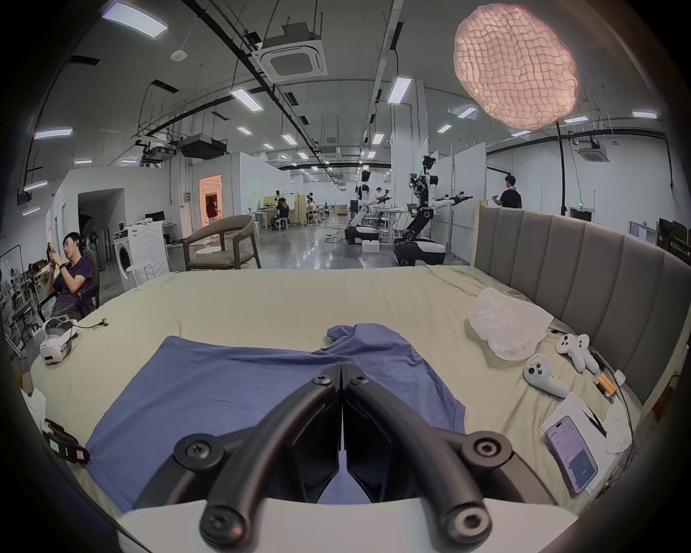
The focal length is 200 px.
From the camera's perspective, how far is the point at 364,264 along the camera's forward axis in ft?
9.375

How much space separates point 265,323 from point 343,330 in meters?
0.237

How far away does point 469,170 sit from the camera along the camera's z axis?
7.678ft

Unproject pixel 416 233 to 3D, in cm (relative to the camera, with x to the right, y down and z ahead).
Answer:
(95.2, -59.0, 259.7)

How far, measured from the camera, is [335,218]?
23.340 feet

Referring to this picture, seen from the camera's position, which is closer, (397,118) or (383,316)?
(383,316)

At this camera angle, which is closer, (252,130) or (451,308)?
(451,308)

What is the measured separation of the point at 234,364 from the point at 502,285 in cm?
101.7

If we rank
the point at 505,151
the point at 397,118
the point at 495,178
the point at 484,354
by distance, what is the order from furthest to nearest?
the point at 495,178 > the point at 505,151 > the point at 397,118 > the point at 484,354

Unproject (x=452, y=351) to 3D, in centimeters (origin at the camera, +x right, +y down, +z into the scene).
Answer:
(25.1, 17.5, 41.9)

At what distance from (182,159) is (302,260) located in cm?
672.6

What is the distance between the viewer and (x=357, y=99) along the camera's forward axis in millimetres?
4998

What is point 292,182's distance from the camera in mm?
7064

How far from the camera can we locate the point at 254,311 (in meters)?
0.602

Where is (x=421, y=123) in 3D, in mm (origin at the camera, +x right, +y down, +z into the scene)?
(2236, -4532, 4668)

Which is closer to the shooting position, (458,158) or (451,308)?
(451,308)

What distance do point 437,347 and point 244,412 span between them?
1.401 ft

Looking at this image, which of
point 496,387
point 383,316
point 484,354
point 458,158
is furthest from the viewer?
point 458,158

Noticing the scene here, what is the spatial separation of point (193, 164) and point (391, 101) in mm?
7043

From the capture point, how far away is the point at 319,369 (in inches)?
15.11

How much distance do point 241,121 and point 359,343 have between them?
8.331 metres

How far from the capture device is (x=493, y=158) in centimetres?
601.9

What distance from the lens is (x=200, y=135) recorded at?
4149 millimetres
